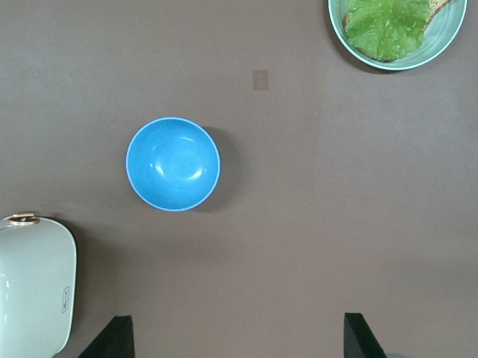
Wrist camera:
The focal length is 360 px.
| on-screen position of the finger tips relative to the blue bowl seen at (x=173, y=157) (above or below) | below |
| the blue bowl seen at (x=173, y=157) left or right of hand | left |
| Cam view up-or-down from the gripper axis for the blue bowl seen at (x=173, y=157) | up |
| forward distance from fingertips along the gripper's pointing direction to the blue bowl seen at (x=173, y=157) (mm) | 395 |
